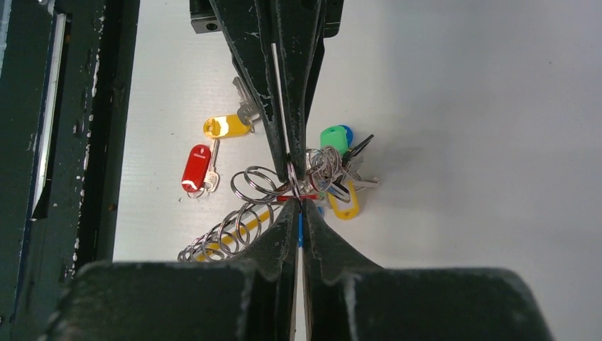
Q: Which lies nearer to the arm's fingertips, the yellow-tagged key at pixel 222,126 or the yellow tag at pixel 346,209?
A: Of the yellow tag at pixel 346,209 and the yellow-tagged key at pixel 222,126, the fingertips are closer to the yellow tag.
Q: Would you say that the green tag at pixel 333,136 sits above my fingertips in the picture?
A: Yes.
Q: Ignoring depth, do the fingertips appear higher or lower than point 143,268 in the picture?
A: In the picture, the fingertips appear higher than point 143,268.
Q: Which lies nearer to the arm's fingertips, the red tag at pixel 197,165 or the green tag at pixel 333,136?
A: Of the green tag at pixel 333,136 and the red tag at pixel 197,165, the fingertips are closer to the green tag.
